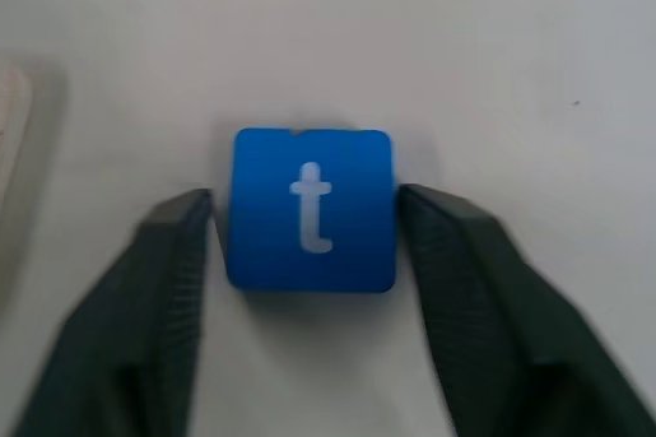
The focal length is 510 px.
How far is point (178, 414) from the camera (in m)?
0.07
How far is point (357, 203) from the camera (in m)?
0.10
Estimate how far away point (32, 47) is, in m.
0.11
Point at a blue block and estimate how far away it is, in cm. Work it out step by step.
Position in the image: (312, 228)
Edges: (229, 209), (393, 211)
Size in pixels = √((393 - 229)² + (211 - 209)²) = 164 px
Physical size ≈ 3.2 cm
Depth = focal length · physical size / size in pixels = 510 · 3.2 / 164 = 10.0 cm
